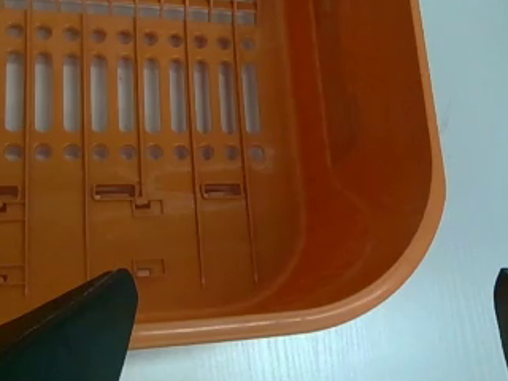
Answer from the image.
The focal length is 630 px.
[INFO] claw tip to the orange basket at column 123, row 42 distance: 29.9 centimeters.
